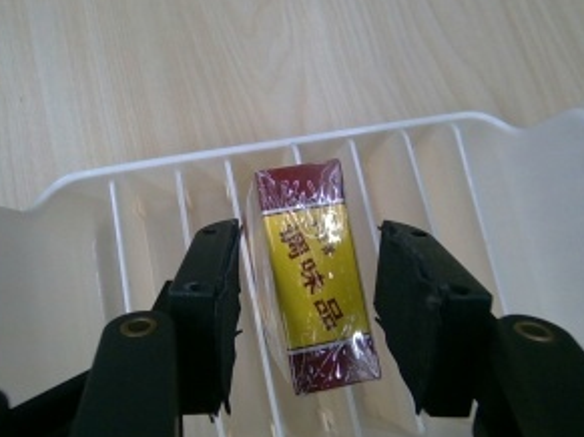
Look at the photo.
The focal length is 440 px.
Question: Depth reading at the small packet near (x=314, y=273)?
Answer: About 113 millimetres

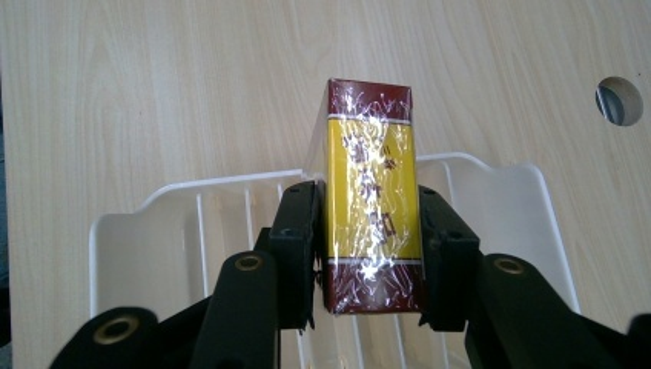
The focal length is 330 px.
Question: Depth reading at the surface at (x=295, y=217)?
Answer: About 83 millimetres

